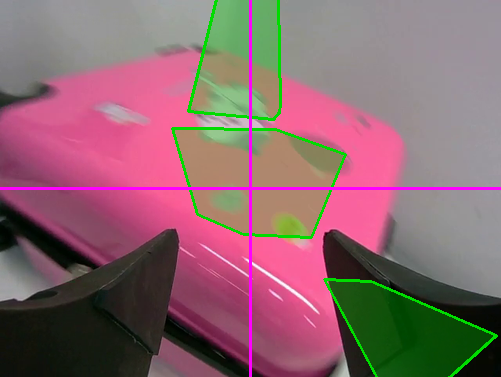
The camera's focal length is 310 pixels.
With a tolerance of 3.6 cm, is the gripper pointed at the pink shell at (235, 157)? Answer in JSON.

{"estimate": false}

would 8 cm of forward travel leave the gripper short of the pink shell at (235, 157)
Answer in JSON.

{"estimate": true}

